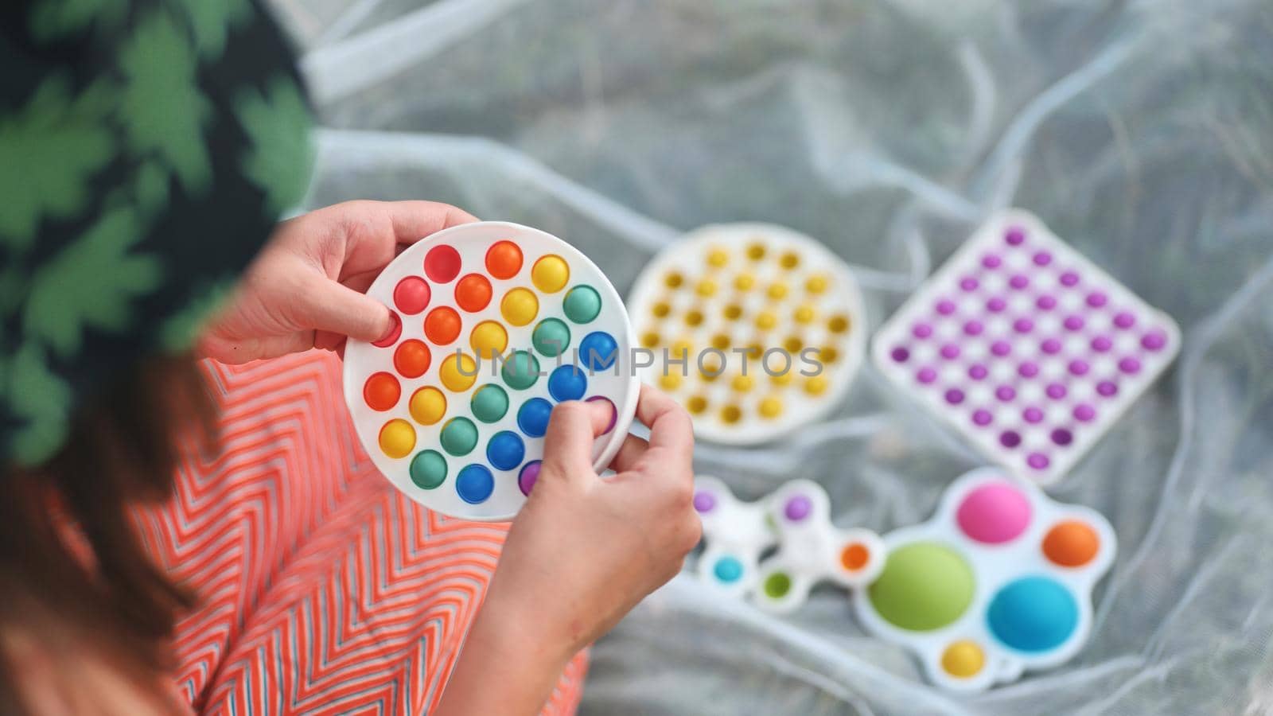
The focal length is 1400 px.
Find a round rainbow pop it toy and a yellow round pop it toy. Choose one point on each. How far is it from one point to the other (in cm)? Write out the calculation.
Round rainbow pop it toy: pixel (485, 364), depth ≈ 56.3 cm
Yellow round pop it toy: pixel (750, 328), depth ≈ 79.1 cm
Offset in the image plane ≈ 12.6 cm
Depth offset = 79.1 - 56.3 = 22.8 cm
Distance = sqrt(offset in the image plane^2 + depth offset^2) = sqrt(12.6^2 + 22.8^2) = 26.0 cm
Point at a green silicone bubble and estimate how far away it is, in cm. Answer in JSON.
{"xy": [923, 586], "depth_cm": 68.1}
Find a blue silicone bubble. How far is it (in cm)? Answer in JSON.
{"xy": [1033, 614], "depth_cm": 66.3}
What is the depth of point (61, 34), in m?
0.378
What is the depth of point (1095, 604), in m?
0.672
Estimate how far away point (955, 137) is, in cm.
81.7
